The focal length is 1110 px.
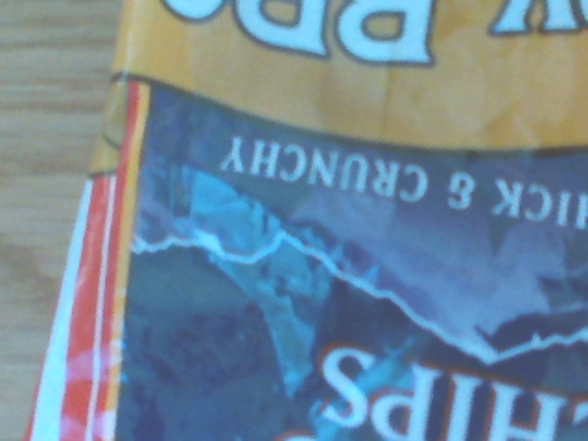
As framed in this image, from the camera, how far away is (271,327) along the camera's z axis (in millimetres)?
128

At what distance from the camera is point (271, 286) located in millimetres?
128

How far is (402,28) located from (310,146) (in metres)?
0.02

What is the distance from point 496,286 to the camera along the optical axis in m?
0.12

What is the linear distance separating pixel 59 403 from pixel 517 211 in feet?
0.20

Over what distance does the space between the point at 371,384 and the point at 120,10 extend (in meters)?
0.08

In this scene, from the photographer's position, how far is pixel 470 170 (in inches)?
4.86

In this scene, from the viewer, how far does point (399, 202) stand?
125 mm

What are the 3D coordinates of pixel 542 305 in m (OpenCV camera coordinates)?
(0.027, 0.009, 0.122)

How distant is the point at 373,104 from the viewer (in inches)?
4.93

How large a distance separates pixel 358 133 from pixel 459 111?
1.2 cm

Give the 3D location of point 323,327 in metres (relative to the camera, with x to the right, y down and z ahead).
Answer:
(0.003, 0.012, 0.127)

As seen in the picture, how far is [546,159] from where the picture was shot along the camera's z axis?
12.2cm

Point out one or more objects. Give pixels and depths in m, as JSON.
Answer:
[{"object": "chip bag", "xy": [504, 345], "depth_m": 0.123}]

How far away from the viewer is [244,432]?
12.9 centimetres
